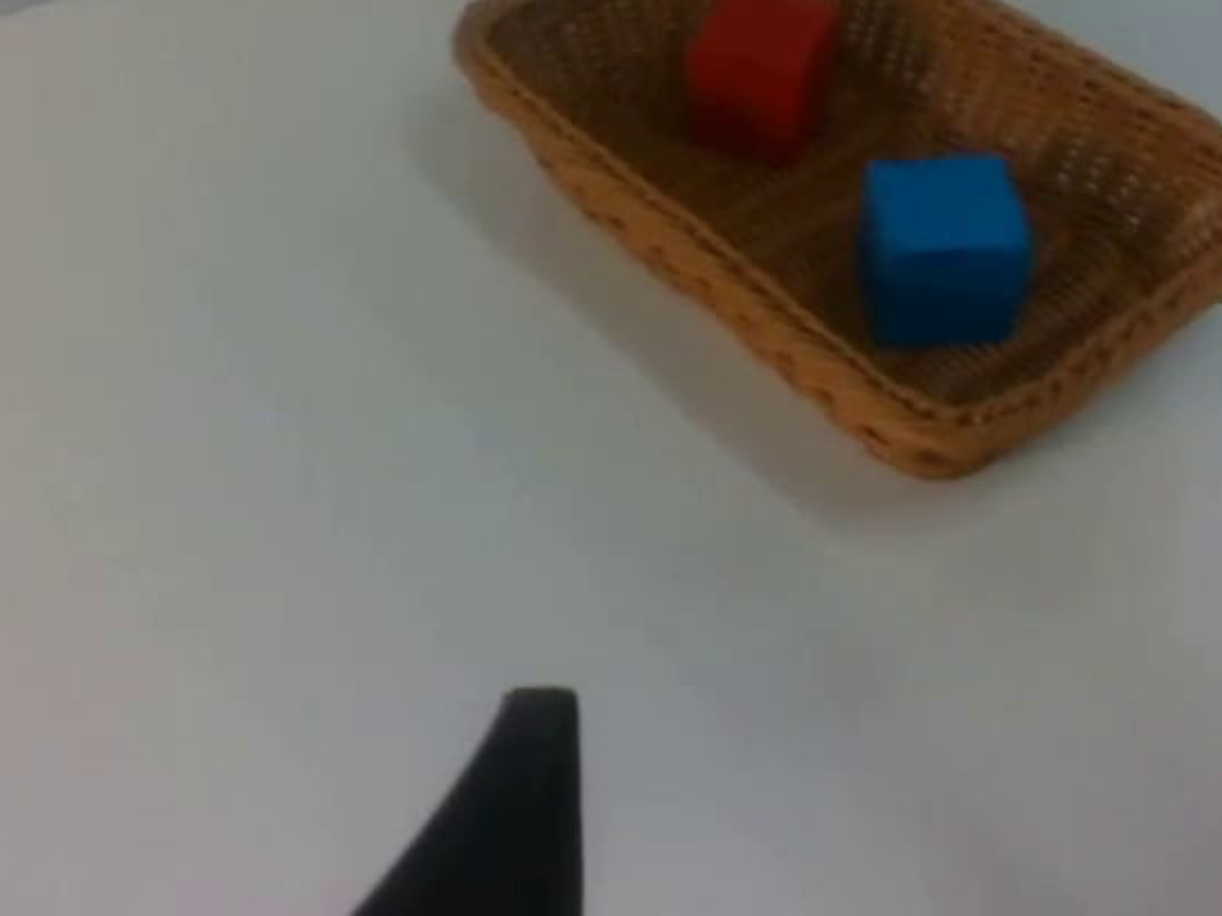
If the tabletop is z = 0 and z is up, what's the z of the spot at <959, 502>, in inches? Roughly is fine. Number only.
0

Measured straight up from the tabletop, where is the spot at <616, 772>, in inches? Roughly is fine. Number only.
0

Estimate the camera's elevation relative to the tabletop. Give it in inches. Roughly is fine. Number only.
16

